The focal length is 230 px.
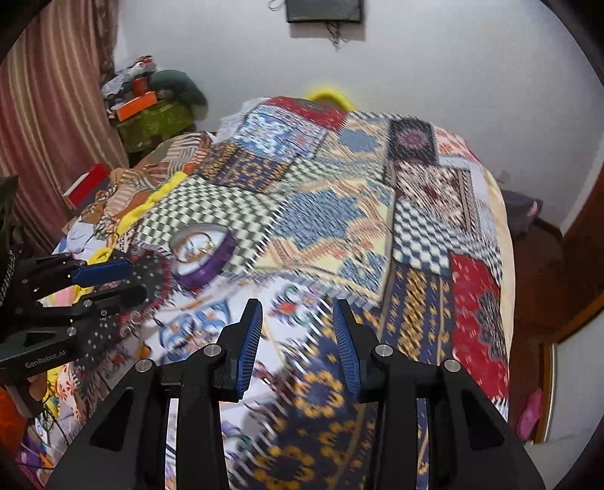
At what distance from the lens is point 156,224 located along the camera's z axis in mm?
366

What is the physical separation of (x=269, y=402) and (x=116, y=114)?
178.8 cm

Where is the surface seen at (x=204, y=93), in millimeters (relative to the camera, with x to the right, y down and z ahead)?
(-647, -1120, 1303)

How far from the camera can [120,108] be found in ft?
3.062

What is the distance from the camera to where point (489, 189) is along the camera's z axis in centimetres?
40.4

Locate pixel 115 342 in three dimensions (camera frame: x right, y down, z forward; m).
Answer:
(-0.229, 0.118, 0.215)

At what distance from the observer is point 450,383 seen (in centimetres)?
5.3

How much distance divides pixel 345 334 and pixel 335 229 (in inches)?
8.81

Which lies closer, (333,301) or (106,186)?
(333,301)

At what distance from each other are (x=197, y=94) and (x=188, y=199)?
4.568 ft

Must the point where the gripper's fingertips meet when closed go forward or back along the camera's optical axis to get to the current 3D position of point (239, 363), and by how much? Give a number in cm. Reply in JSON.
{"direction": "back", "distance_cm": 5.6}

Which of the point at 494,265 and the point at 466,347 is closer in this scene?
the point at 466,347

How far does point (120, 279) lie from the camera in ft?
0.521

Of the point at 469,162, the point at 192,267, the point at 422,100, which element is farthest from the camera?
the point at 422,100

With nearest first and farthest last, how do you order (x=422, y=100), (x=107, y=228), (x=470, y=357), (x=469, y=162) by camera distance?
(x=470, y=357) < (x=469, y=162) < (x=107, y=228) < (x=422, y=100)

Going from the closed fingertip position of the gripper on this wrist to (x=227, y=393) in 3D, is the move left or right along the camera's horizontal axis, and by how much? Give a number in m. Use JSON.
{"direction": "left", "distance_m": 0.023}

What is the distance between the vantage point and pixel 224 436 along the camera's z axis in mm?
129

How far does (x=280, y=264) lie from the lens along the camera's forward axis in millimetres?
283

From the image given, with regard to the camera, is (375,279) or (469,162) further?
(469,162)

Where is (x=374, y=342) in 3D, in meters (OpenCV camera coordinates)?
(0.031, 0.037, 0.082)

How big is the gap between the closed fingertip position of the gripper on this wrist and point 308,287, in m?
0.111

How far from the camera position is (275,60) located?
1027 mm

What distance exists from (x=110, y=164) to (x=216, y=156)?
59.44 inches

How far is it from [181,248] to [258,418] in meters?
0.250

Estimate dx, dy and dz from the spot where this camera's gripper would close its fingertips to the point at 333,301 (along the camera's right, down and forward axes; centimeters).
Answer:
(3.8, 1.6, 10.0)

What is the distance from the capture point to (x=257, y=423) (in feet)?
0.468

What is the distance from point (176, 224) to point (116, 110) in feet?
4.477
